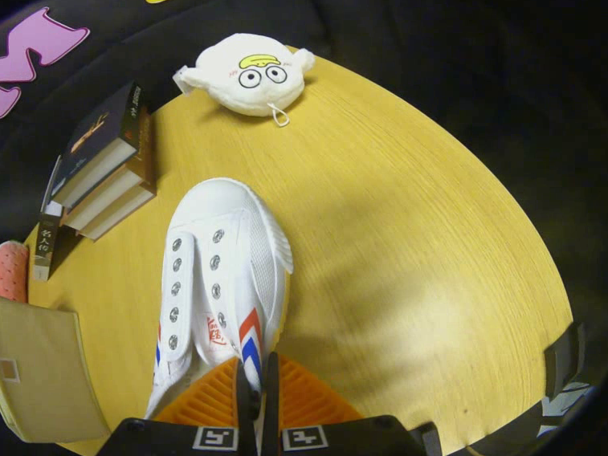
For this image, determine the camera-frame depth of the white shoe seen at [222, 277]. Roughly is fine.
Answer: 14 cm
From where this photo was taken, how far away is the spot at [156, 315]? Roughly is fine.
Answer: 26 cm
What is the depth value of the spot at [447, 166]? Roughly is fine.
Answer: 24 cm
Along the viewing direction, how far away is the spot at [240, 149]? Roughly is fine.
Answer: 33 cm
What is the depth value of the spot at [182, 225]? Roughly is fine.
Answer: 17 cm
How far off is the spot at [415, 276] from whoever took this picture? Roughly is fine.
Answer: 20 cm
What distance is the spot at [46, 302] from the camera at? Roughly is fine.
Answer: 36 cm
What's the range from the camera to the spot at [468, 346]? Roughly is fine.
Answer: 16 cm
